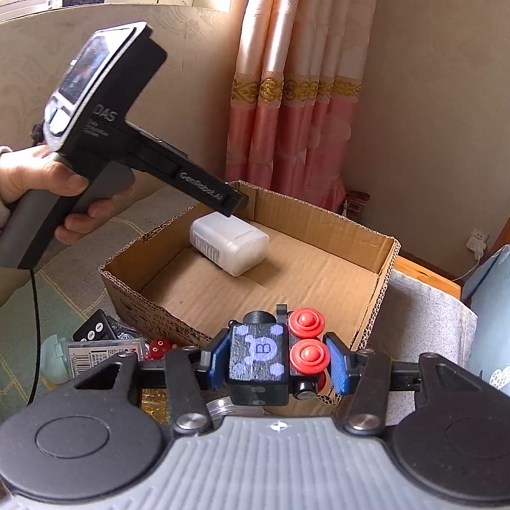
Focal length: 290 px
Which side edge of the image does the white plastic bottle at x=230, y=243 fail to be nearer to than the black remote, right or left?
Left
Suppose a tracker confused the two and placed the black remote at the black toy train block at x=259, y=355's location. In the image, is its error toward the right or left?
Right
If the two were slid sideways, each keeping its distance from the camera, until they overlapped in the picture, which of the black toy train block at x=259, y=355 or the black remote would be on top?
The black toy train block
